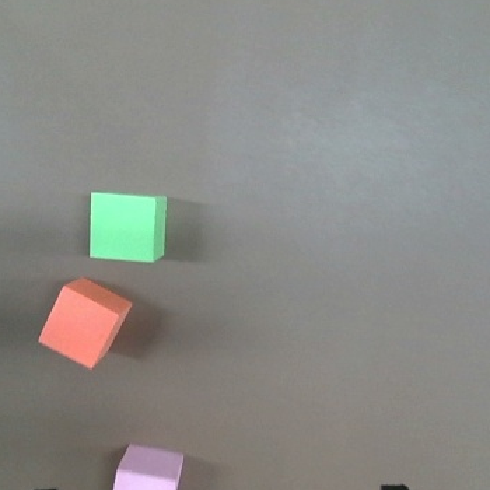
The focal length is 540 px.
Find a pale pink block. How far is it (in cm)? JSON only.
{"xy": [147, 478], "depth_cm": 55.2}
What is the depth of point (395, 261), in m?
0.557
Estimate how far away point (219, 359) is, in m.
0.584
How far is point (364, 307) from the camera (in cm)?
56.8
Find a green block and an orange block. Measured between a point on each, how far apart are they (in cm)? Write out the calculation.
Green block: pixel (125, 221), depth: about 49.3 cm
Orange block: pixel (88, 315), depth: about 51.6 cm
Offset across the image: about 9.5 cm
Depth offset = 51.6 - 49.3 = 2.3 cm
Straight-line distance = sqrt(offset across the image^2 + depth offset^2) = sqrt(9.5^2 + 2.3^2) = 9.8 cm
